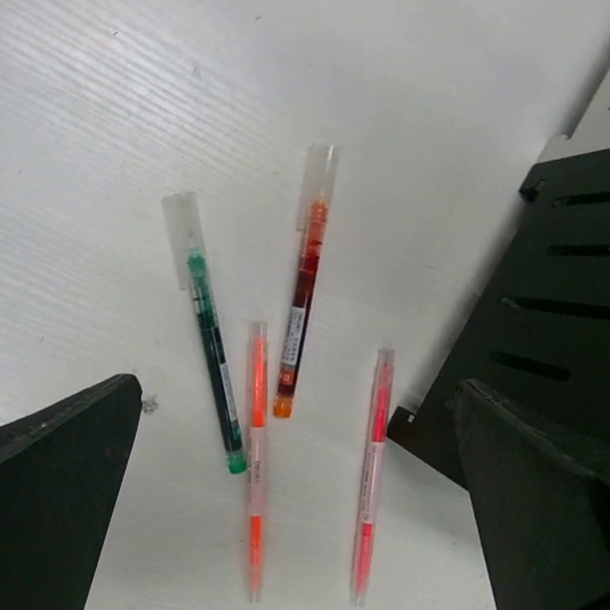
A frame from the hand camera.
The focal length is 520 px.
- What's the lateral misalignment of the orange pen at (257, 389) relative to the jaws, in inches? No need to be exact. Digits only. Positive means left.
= +1
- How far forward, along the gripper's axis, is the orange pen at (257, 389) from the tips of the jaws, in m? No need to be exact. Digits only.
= 0.06
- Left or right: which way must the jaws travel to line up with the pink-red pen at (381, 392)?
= right
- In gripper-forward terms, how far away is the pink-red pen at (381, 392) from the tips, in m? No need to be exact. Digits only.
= 0.08
